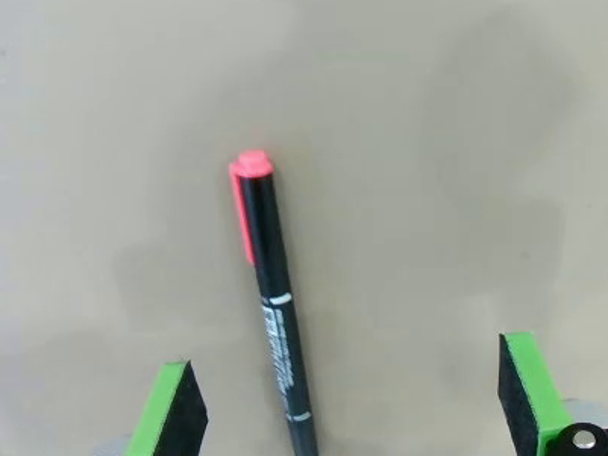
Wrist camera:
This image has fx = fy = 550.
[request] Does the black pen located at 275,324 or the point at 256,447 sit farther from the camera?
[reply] The point at 256,447
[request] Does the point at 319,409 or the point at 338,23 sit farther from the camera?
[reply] The point at 319,409
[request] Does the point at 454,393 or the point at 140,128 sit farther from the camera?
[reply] The point at 454,393
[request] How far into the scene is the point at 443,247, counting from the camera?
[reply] 18.2cm
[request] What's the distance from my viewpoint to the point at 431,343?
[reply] 19.7cm
